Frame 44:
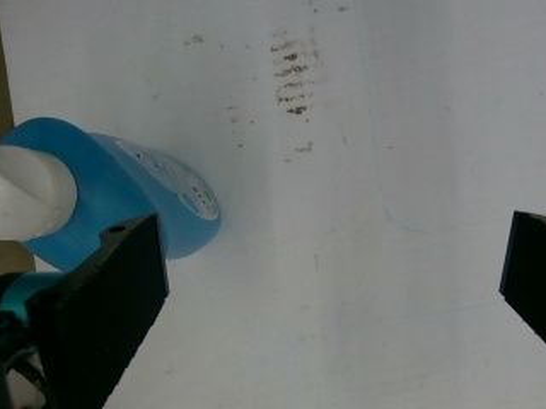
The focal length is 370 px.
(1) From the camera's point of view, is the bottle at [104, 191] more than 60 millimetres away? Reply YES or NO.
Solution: YES
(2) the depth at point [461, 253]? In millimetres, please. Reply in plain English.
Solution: 313 millimetres or so.
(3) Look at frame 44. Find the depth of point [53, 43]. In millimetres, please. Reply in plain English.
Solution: Roughly 322 millimetres from the viewpoint.
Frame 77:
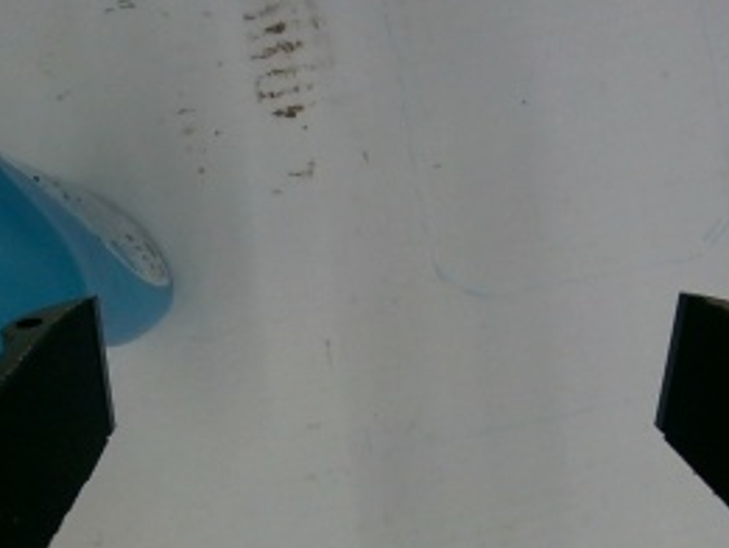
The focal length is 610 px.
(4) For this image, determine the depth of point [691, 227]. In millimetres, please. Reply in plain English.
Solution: It's 355 millimetres away.
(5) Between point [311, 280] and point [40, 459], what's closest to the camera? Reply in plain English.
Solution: Looks like point [40, 459].
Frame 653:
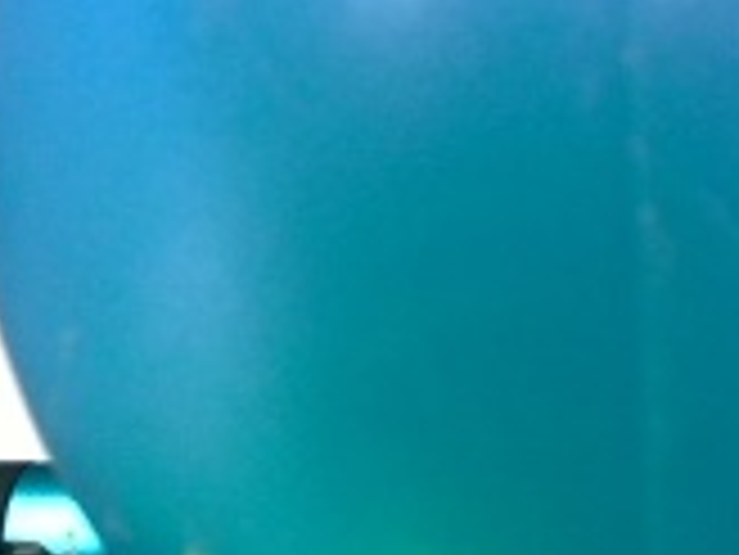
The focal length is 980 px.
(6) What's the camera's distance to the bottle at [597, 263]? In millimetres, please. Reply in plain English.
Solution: It's about 45 millimetres away.
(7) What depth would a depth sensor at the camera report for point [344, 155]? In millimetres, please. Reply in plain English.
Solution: Looks like 46 millimetres.
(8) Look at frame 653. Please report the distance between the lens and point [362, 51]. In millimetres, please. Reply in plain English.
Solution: It's about 45 millimetres away.
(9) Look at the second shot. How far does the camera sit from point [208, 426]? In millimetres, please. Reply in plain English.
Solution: Close to 317 millimetres.
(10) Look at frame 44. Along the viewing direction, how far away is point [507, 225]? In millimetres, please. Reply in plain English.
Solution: Roughly 310 millimetres.
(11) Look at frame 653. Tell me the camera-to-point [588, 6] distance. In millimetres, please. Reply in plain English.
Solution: Looks like 44 millimetres.
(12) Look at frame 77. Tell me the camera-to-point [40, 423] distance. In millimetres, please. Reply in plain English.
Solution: 74 millimetres.
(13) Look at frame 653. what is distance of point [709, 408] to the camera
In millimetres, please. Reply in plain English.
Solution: Estimated at 46 millimetres.
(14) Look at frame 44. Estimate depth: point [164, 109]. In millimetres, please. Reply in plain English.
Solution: Close to 320 millimetres.
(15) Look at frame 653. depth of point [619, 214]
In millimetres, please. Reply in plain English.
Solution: 44 millimetres from the camera.
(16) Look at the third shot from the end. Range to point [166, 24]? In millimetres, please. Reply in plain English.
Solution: 318 millimetres, roughly.
